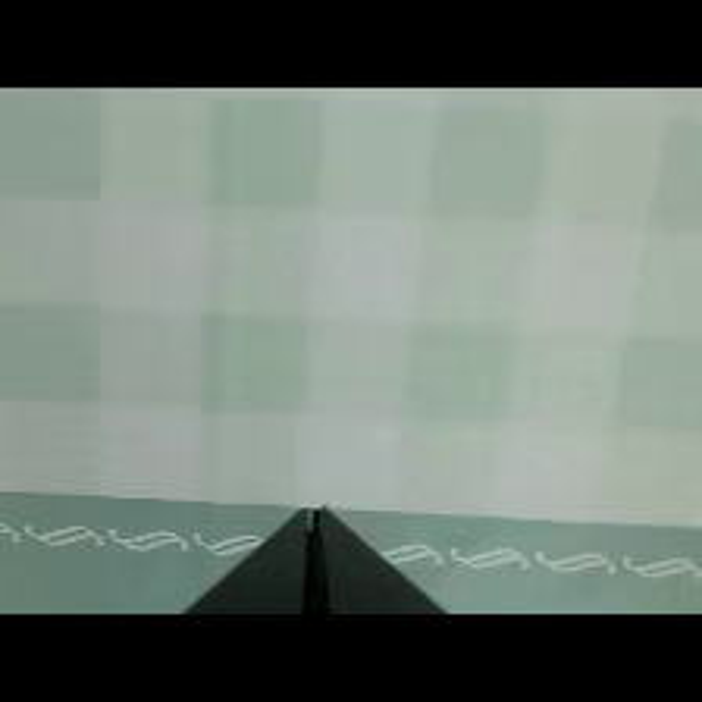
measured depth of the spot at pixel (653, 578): 31.4 centimetres
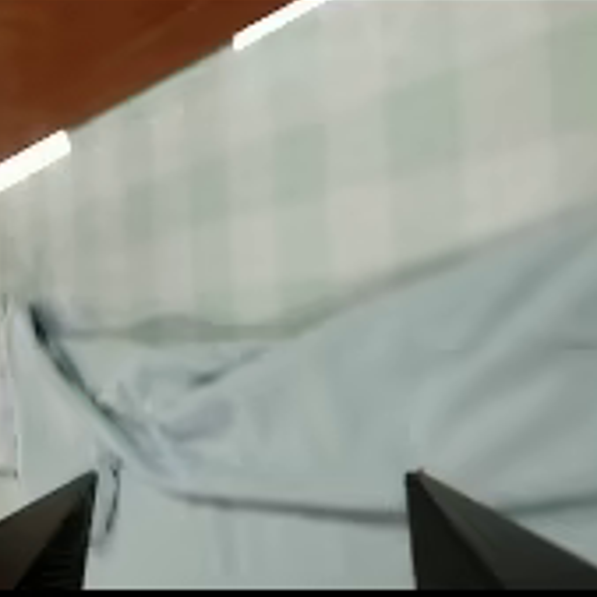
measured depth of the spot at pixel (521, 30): 30.4 centimetres
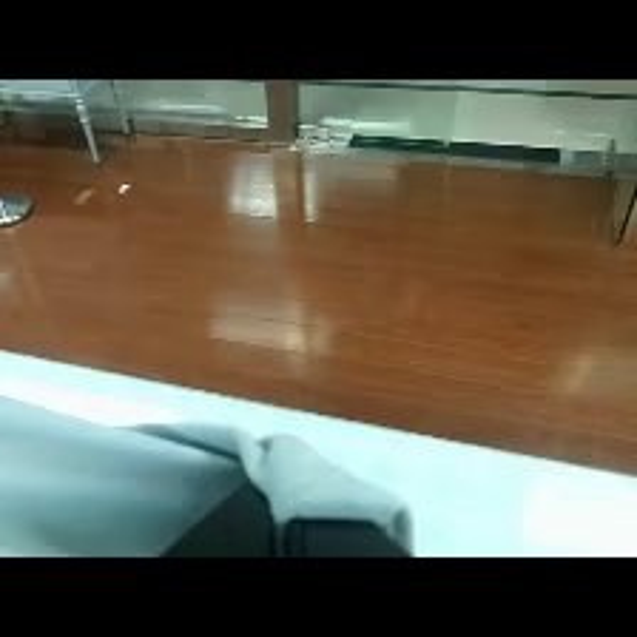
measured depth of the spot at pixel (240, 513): 15.3 centimetres
